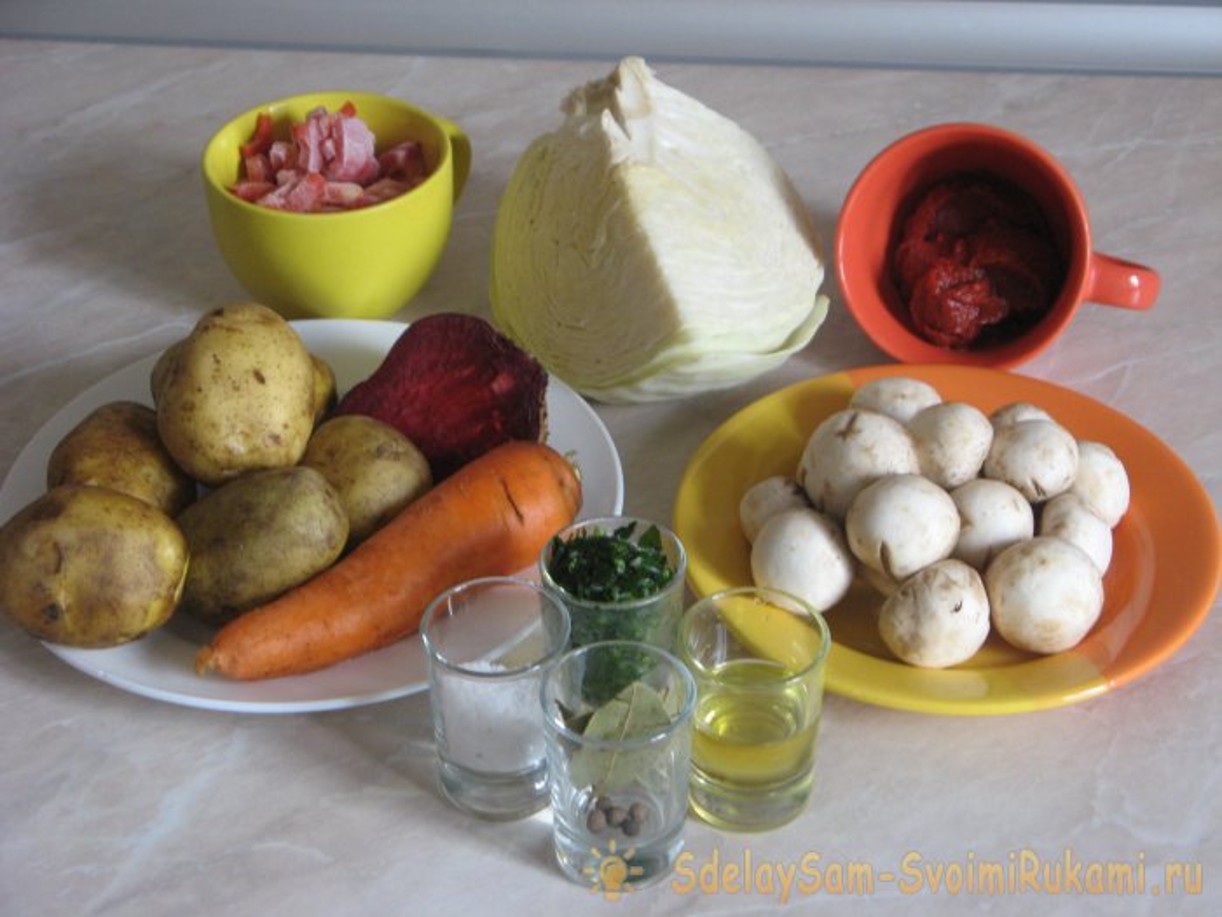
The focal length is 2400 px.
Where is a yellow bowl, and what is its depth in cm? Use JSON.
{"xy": [337, 240], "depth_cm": 94.8}
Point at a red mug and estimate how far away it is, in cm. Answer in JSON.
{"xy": [912, 180], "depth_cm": 98.2}
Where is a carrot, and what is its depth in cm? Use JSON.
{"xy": [405, 565], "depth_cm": 83.1}
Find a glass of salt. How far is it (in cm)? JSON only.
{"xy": [493, 692], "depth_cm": 75.7}
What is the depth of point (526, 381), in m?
0.885
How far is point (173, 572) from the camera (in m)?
0.795
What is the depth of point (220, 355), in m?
0.832
